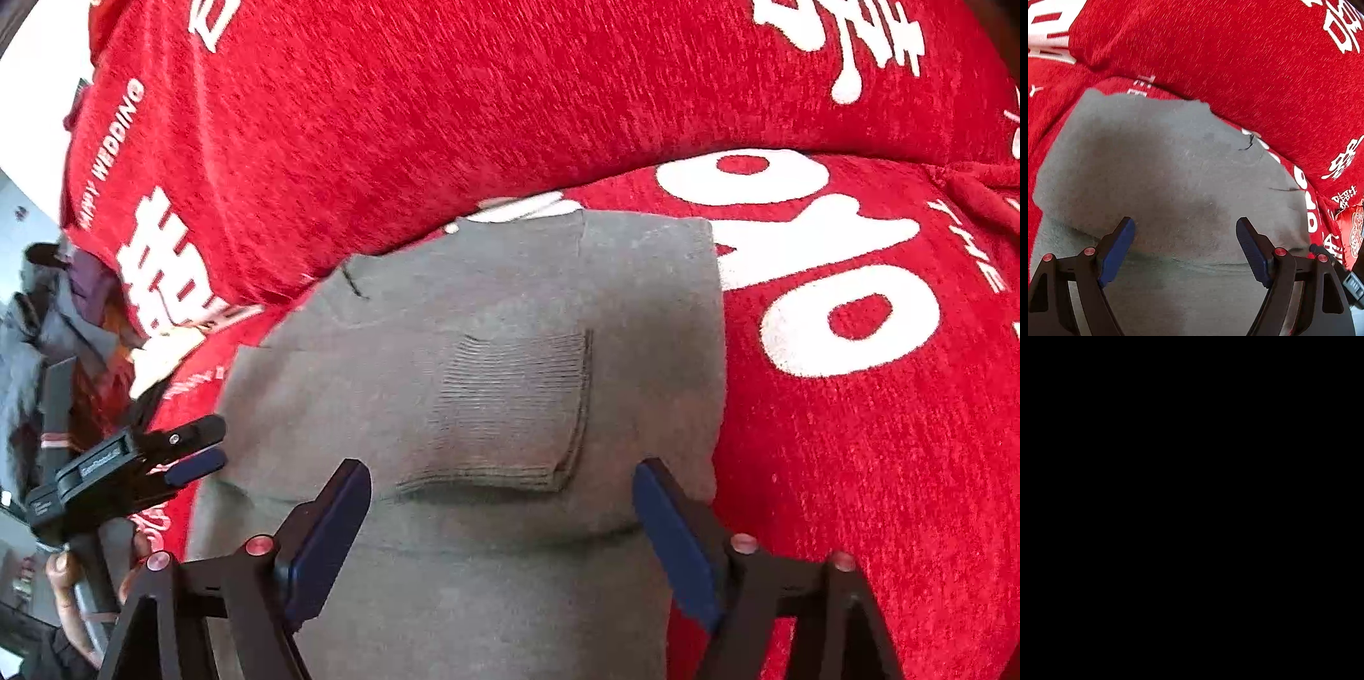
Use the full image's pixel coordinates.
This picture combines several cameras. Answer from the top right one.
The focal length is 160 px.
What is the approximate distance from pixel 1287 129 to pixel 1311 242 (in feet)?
0.90

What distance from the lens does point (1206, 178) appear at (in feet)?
0.60

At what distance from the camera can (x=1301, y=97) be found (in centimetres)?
21.8

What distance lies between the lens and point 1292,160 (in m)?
0.36

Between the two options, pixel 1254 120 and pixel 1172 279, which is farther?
pixel 1254 120

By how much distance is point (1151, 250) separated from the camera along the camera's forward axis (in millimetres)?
114

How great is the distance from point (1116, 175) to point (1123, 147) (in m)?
0.03

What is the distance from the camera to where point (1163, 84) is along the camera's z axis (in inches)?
9.31

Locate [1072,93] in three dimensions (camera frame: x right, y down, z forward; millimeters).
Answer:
(-195, -125, 178)

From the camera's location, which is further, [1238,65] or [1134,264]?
[1238,65]

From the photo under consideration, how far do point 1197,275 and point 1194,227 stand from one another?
4.7 cm

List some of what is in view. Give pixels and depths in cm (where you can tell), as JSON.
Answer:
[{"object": "red back cushion", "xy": [1235, 65], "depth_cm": 19.5}, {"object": "small grey knit sweater", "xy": [1163, 168], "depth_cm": 15.9}, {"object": "red patterned pillow", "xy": [1354, 232]}]

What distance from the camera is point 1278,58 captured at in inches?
6.92

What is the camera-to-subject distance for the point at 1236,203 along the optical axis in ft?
0.63

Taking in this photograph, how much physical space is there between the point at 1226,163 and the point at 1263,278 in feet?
0.56

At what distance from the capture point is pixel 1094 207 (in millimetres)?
105

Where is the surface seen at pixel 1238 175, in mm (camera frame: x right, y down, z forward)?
(59, 10, 220)

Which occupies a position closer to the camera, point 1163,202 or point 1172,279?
point 1172,279
